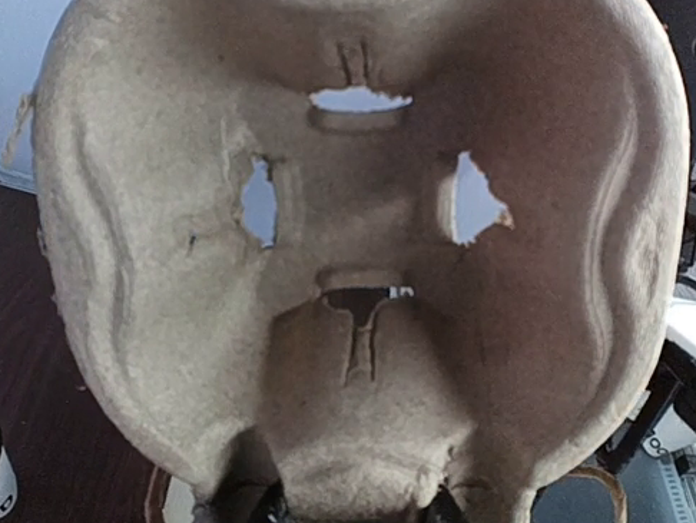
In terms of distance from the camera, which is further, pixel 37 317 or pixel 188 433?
pixel 37 317

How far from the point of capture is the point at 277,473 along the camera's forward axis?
3.33 inches

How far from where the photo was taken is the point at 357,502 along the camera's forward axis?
81 millimetres

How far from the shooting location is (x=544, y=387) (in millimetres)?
80

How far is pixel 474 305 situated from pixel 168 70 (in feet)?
0.25

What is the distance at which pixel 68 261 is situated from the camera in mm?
74

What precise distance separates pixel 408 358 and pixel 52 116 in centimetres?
8.0

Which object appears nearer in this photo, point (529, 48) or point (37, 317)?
point (529, 48)

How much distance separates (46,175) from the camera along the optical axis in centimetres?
7.0

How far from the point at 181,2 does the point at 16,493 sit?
0.48m

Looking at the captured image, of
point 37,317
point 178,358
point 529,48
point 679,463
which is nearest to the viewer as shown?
point 529,48

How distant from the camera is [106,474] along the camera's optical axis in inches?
15.77

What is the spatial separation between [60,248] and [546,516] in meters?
0.61

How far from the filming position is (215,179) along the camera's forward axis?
0.318 ft

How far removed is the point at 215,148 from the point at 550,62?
66mm

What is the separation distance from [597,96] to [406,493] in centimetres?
7.5

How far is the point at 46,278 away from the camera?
54.3cm

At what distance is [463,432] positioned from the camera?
0.09 meters

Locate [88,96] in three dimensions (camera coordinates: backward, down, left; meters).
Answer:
(-0.068, -0.027, 0.042)

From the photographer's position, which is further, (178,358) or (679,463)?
(679,463)

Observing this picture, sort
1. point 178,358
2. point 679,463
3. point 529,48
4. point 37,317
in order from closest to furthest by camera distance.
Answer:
point 529,48, point 178,358, point 37,317, point 679,463

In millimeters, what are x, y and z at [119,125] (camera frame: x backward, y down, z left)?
(-74, -23, 39)

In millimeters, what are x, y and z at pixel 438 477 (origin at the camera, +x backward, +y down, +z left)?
(-84, 41, -17)
